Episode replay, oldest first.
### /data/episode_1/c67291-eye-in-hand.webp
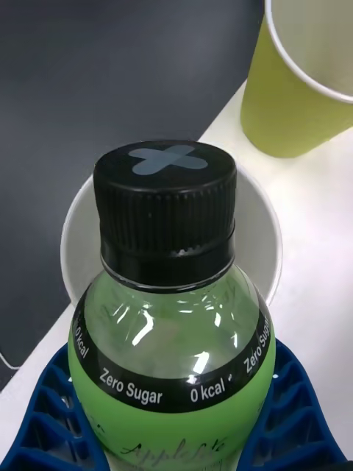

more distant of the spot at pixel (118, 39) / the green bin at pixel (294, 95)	the spot at pixel (118, 39)
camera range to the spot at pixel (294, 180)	51.3 centimeters
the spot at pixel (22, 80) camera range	101.2 centimeters
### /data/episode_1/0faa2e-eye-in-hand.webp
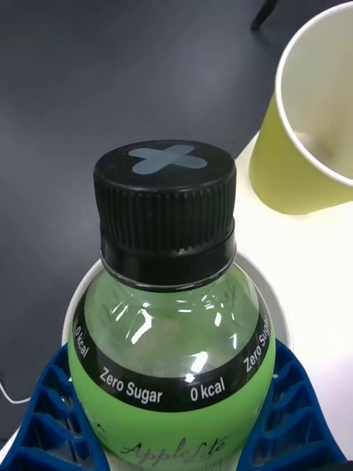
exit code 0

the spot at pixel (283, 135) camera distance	29.3 centimeters
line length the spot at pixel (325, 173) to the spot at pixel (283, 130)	5.9 centimeters
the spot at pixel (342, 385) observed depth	46.2 centimeters
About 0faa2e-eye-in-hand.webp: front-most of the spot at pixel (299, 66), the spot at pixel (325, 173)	the spot at pixel (325, 173)
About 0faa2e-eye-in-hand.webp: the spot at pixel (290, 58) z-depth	31.5 centimeters
